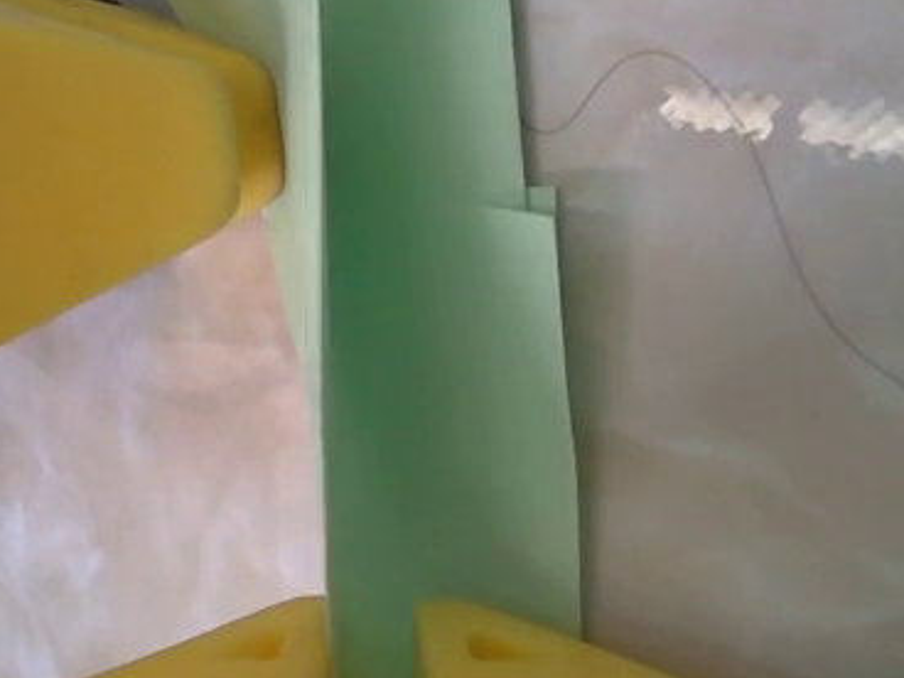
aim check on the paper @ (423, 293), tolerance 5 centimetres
Yes
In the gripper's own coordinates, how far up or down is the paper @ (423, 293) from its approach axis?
Up by 3.2 centimetres
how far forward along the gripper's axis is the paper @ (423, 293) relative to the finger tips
1.2 centimetres
